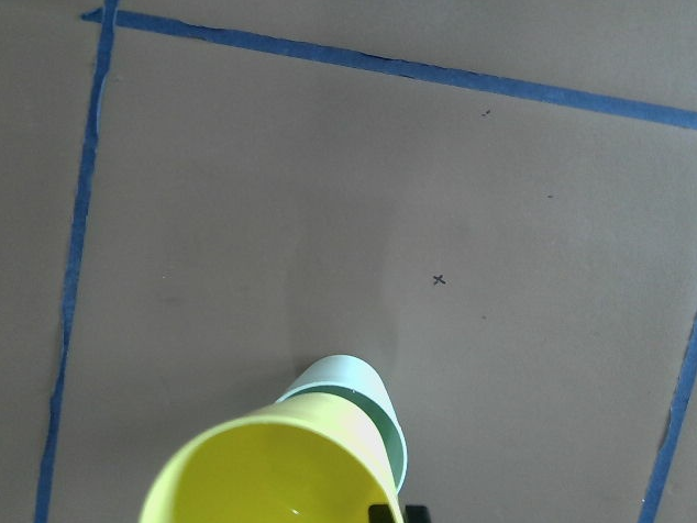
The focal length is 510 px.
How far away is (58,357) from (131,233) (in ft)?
0.33

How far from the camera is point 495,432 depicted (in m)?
0.33

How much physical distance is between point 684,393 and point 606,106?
188mm

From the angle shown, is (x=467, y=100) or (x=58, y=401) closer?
(x=467, y=100)

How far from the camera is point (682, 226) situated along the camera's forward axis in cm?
31.0

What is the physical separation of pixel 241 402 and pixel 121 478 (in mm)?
102

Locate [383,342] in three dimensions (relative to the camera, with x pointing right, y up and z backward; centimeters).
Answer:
(2.2, -5.2, -32.9)

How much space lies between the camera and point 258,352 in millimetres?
334

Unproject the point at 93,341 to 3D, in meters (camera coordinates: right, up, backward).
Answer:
(-0.170, -0.053, -0.341)

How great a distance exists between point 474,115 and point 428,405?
0.19 m

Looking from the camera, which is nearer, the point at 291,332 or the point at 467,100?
the point at 467,100

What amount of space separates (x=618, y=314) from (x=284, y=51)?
0.870 ft

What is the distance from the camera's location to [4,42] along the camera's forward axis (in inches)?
12.71

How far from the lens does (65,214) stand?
1.091 feet

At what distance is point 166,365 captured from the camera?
1.113ft

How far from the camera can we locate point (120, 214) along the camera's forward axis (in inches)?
13.01

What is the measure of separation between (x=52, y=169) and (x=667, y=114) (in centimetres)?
38.6

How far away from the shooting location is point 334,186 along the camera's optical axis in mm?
320

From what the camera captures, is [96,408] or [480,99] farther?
[96,408]

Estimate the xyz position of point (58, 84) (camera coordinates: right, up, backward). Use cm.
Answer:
(-18.5, 11.4, -32.4)

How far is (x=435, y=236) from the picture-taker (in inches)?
12.58
